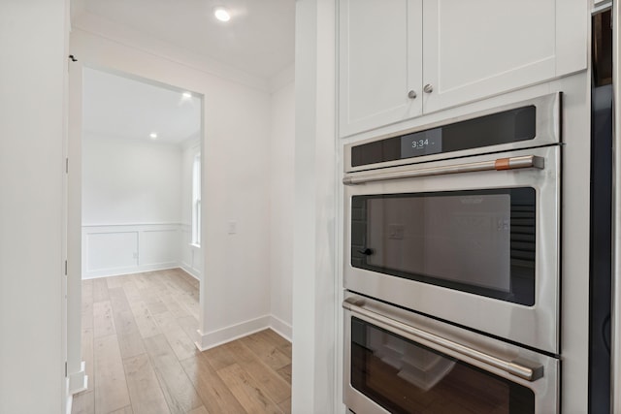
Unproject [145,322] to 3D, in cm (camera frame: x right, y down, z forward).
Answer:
(-184, 128, 298)

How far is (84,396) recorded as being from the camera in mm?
1821

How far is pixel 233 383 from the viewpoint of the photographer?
197cm

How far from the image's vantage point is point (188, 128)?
15.0ft

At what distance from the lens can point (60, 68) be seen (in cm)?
102

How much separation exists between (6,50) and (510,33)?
65.3 inches

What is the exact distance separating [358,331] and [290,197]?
1667 mm

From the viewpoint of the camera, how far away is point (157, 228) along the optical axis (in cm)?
561

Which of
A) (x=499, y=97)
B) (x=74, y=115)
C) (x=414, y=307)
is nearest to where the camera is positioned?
(x=499, y=97)

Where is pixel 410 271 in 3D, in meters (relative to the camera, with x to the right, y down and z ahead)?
(0.38, 0.25, 1.02)

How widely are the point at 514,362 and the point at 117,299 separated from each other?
178 inches

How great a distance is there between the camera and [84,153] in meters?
4.83

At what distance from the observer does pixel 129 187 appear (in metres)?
5.29

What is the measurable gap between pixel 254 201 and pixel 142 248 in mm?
3911

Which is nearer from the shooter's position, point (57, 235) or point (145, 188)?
point (57, 235)

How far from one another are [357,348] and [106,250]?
556 cm

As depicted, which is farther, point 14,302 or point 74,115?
point 74,115

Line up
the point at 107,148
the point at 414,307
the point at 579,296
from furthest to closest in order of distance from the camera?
the point at 107,148 → the point at 414,307 → the point at 579,296

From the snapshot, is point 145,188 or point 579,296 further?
point 145,188

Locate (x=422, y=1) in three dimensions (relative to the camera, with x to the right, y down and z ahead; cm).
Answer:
(41, -76, 99)

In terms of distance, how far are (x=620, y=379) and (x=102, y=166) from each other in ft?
21.1

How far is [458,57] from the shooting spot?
90cm

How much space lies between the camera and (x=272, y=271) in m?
2.90
